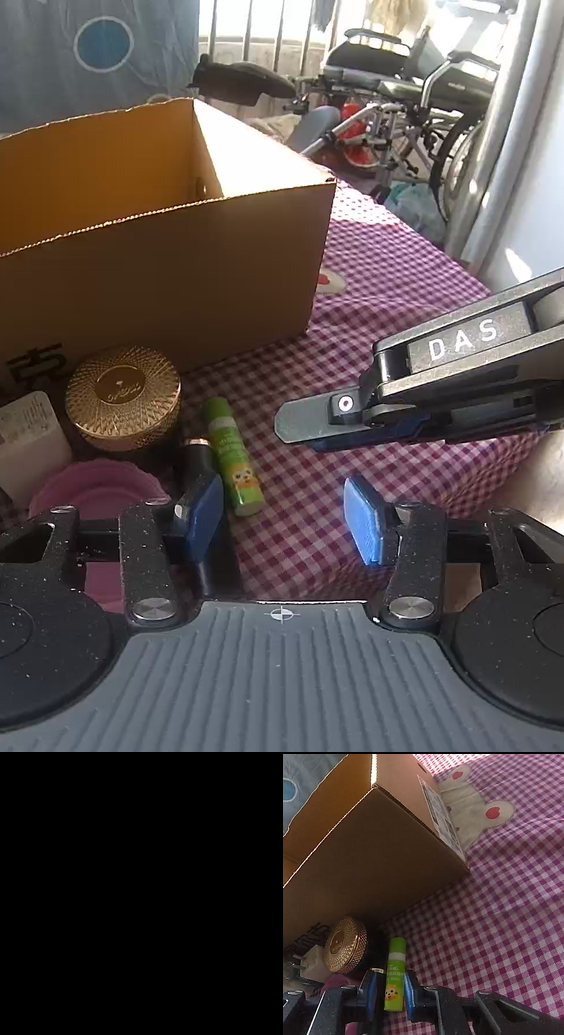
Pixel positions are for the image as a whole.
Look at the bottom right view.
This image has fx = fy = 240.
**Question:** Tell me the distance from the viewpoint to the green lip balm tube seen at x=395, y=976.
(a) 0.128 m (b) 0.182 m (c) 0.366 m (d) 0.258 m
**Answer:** b

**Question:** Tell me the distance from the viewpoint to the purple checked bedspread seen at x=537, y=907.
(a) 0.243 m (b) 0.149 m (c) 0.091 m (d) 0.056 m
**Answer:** b

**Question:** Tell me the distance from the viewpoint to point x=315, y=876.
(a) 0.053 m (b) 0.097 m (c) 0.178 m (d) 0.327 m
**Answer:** c

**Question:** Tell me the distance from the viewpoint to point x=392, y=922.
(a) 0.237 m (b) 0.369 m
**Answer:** a

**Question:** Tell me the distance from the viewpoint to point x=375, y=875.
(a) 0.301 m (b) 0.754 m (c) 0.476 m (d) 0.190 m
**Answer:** d

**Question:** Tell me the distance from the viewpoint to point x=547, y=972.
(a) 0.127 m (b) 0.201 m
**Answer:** a

